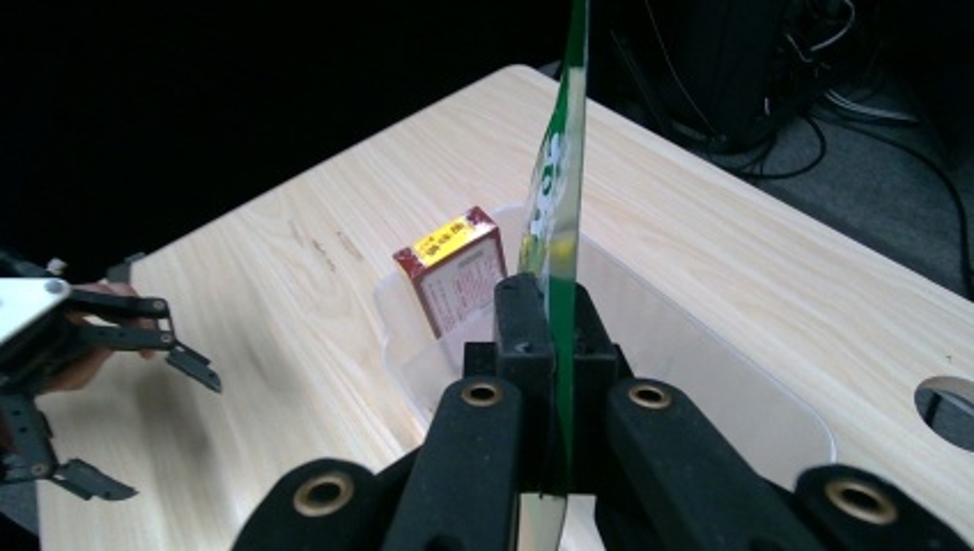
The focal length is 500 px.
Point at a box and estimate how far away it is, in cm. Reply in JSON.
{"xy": [451, 265], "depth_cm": 28.6}
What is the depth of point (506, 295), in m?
0.101
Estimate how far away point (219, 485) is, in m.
0.346
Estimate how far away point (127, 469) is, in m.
0.364
